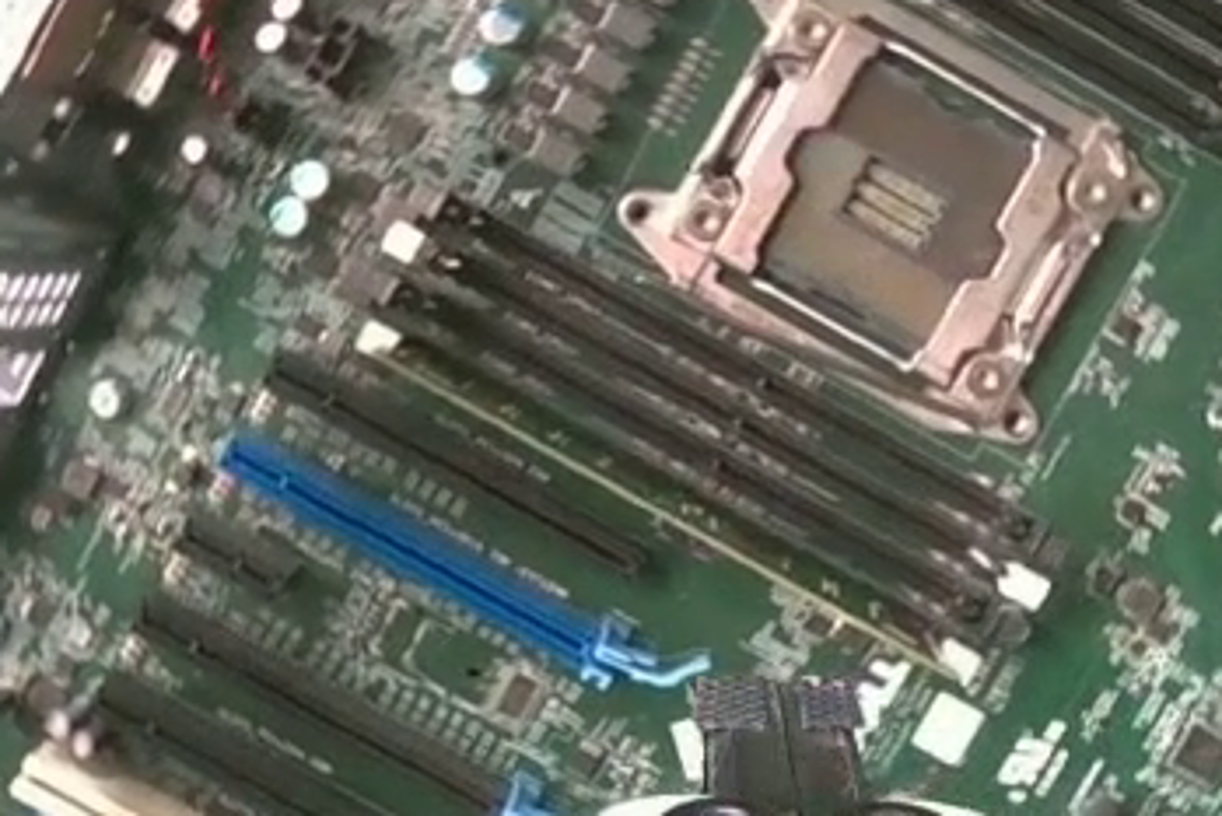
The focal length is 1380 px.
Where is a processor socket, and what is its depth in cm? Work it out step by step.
Position in the image: (894, 211)
Opposite edges: (725, 114), (1067, 299)
Apparent size = sqrt((1067 - 725)**2 + (299 - 114)**2) = 389 px
True size ~ 8.6 cm
Depth = focal length * true size / apparent size = 1380 * 8.6 / 389 = 30.5 cm
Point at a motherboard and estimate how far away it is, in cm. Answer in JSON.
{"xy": [747, 215], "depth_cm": 30.2}
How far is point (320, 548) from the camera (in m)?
0.311
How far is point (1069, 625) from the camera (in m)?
0.313
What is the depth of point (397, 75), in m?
0.307
